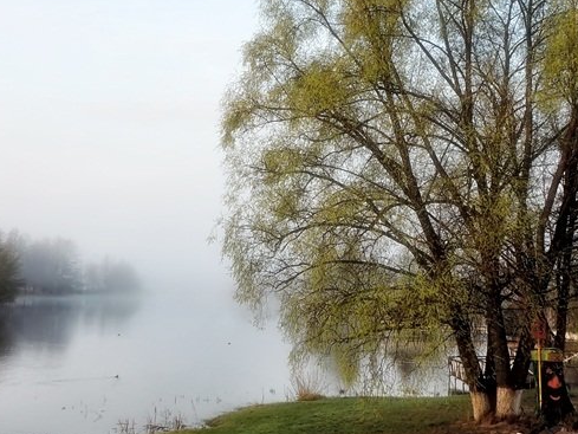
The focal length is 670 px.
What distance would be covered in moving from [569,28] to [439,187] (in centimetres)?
454

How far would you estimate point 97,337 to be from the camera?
6689cm

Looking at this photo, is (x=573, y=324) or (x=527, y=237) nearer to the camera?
(x=527, y=237)

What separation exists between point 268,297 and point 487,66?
26.6ft

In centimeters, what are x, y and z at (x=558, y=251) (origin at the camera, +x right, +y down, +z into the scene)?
(651, 80, 1656)

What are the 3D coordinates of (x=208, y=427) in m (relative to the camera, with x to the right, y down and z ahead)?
(-2.77, 7.17, 23.48)

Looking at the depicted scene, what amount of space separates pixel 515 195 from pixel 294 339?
20.7ft

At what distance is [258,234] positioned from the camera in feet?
55.7

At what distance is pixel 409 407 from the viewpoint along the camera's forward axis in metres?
22.5

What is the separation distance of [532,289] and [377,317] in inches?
144

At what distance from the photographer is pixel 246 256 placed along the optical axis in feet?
56.0

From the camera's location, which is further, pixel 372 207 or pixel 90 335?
pixel 90 335

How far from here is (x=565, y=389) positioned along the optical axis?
679 inches

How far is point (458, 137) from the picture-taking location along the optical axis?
1635 centimetres

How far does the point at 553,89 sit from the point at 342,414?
40.0 feet

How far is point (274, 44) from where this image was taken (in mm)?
17421

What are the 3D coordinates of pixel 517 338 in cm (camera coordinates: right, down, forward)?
(575, 305, 1741)

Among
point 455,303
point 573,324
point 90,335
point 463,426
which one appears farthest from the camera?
point 90,335

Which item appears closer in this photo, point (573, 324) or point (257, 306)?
point (257, 306)

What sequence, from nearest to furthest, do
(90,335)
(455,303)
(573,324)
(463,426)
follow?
1. (455,303)
2. (463,426)
3. (573,324)
4. (90,335)

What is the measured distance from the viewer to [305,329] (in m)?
16.5

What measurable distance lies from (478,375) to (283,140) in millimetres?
7808

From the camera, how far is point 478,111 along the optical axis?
16.6 meters
